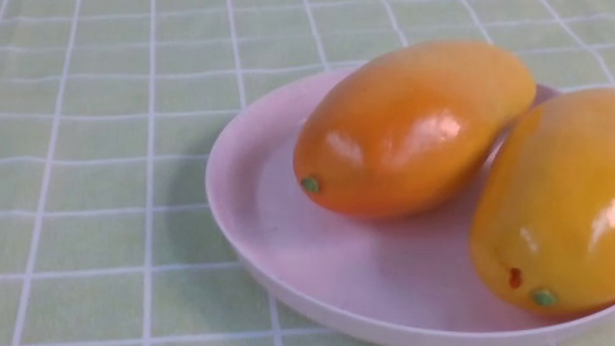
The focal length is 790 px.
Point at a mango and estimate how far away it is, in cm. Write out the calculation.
Pixel: (407, 127)
Endpoints: (355, 69), (469, 183)
Apparent size = sqrt((469 - 355)^2 + (183 - 69)^2) = 161 px
Real size: about 6.4 cm
Depth = focal length * real size / apparent size = 790 * 6.4 / 161 = 31.4 cm
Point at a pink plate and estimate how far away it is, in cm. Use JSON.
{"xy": [396, 283], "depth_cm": 30.6}
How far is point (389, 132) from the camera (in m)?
0.295
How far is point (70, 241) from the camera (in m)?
0.335
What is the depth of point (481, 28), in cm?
46.5
